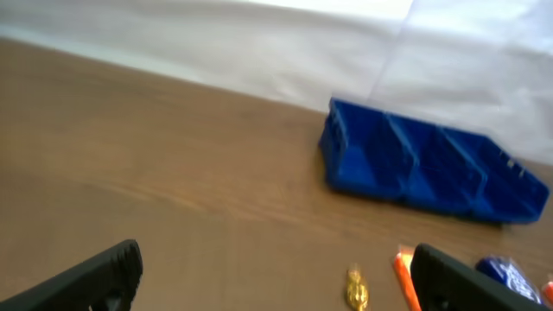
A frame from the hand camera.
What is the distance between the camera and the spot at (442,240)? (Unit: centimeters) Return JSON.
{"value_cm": 37.3}
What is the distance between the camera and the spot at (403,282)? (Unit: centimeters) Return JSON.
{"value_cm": 30.3}
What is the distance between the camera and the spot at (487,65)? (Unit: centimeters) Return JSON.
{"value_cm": 56.4}
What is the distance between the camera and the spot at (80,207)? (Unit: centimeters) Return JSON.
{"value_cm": 28.2}
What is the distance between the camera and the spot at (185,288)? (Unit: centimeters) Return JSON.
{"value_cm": 24.2}
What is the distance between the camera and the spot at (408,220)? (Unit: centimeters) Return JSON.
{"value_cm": 39.0}
